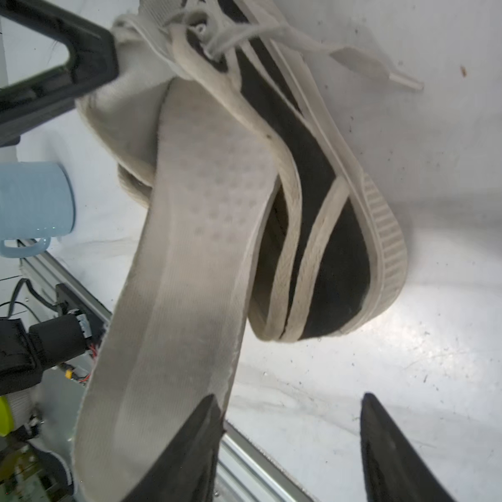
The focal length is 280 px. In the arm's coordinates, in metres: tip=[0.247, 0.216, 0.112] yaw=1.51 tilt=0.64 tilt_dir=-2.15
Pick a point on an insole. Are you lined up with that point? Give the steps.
Insole: at (172, 340)
Going straight down, the gripper lands at: (376, 314)
Gap right in the picture: about -0.056 m
Gap up in the picture: about 0.011 m, ignoring height (the point only appears below the landing spot because of the viewpoint)
Picture right, in the arm's axes = (cos(yaw), sin(yaw)) = (cos(1.51), sin(1.51)) = (0.061, 0.998)
Picture up, in the arm's axes = (-sin(yaw), cos(yaw)) = (-0.998, 0.061)
Move = gap right * picture right + gap up * picture up = -0.056 * (0.061, 0.998) + 0.011 * (-0.998, 0.061) = (-0.014, -0.055) m
Goal = tip + move = (0.247, 0.216) + (-0.014, -0.055) = (0.233, 0.161) m
Distance to move = sqrt((-0.014)^2 + (-0.055)^2) = 0.057 m
Lined up (within 0.02 m)? 0.057 >= 0.02, so no
